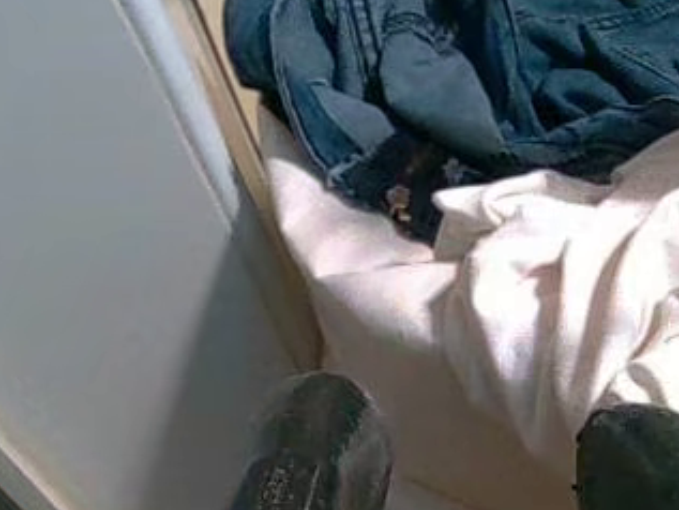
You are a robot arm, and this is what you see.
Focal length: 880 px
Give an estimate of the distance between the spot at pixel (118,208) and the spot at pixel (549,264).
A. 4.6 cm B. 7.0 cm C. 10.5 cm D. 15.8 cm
D. 15.8 cm

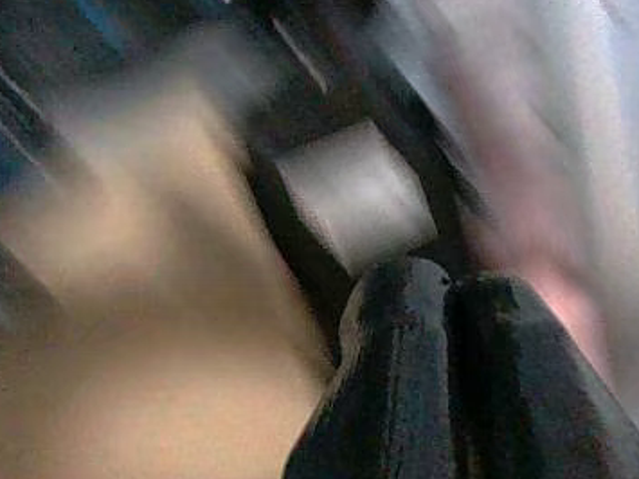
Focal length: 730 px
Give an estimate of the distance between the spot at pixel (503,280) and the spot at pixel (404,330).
1.6 cm.

